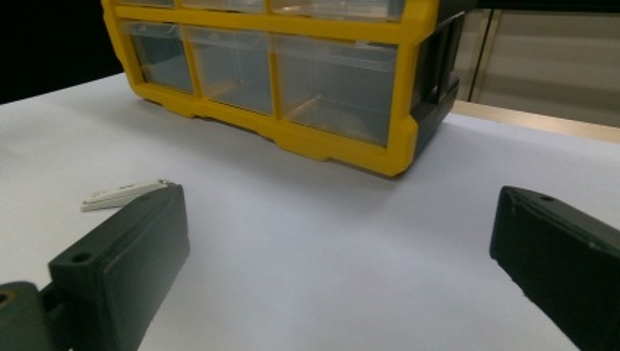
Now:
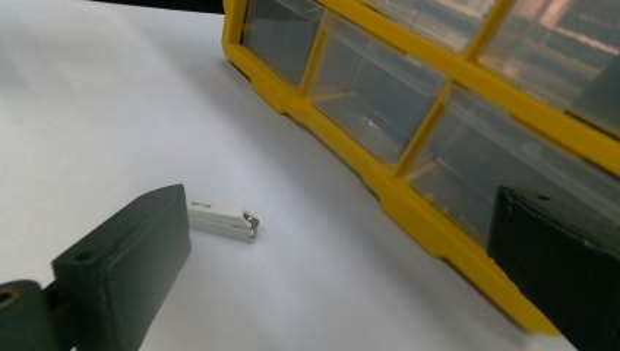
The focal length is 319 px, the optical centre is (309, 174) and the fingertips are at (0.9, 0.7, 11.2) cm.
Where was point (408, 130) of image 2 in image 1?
[269, 82]
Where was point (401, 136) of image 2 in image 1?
[267, 89]
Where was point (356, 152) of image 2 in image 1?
[247, 117]
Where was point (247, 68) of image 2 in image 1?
[156, 96]
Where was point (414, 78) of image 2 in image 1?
[246, 43]
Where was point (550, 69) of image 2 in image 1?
out of view
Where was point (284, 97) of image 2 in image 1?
[187, 104]
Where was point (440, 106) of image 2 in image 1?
[272, 53]
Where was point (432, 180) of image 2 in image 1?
[313, 112]
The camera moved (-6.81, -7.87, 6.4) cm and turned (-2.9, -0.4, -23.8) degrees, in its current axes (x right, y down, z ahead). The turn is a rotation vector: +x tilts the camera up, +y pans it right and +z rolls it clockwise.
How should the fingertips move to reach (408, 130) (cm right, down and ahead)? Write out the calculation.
Same point in image 1: (269, 82)
Lens distortion: small
With the camera's turn undone = (269, 82) rotated by (2.9, 0.4, 23.8) degrees = (315, 57)
Shift in x = 315 − 408 = -93 px
Pixels from centre = 315 − 309 = 6 px
Depth = (focal length × move right − pixels from centre × move ahead) / shift = (319 × (-6.81) − 6 × 6.4) / (-93) = (-2172.39 − 38.4) / (-93) = -2210.79 / (-93) = 23.8 cm
Right of the camera = (x − centre x) × depth / focal length = (408 − 309) × 23.8 / 319 = 7.4 cm
Down from the camera = (y − centre y) × depth / focal length = (130 − 174) × 23.8 / 319 = -3.3 cm
From the fingertips = (right, down, depth) − fingertips = (7.4, -3.3, 23.8) − (0.9, 0.7, 11.2) = (6.5, -4.0, 12.6) cm
Between the fingers? no
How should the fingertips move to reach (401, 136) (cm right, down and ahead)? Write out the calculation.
Same point in image 1: (267, 89)
Lens distortion: small
With the camera's turn undone = (267, 89) rotated by (2.9, 0.4, 23.8) degrees = (310, 62)
Shift in x = 310 − 401 = -91 px
Pixels from centre = 310 − 309 = 1 px
Depth = (focal length × move right − pixels from centre × move ahead) / shift = (319 × (-6.81) − 1 × 6.4) / (-91) = (-2172.39 − 6.4) / (-91) = -2178.79 / (-91) = 23.9 cm
Right of the camera = (x − centre x) × depth / focal length = (401 − 309) × 23.9 / 319 = 6.9 cm
Down from the camera = (y − centre y) × depth / focal length = (136 − 174) × 23.9 / 319 = -2.8 cm
From the fingertips = (right, down, depth) − fingertips = (6.9, -2.8, 23.9) − (0.9, 0.7, 11.2) = (6.0, -3.5, 12.7) cm
Between the fingers? no
